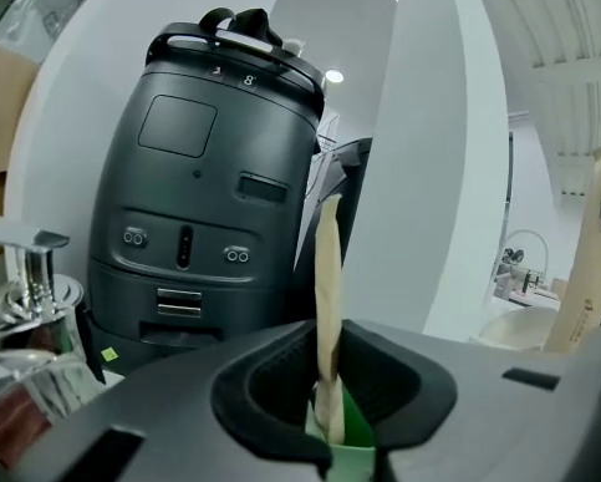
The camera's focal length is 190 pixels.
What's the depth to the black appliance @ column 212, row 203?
39.0 centimetres
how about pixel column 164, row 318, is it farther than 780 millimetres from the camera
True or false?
False
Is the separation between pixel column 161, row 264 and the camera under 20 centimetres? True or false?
False
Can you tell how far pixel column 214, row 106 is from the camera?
34.8 centimetres
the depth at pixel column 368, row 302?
32.0 centimetres
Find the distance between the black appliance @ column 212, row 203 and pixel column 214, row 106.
21.6 centimetres
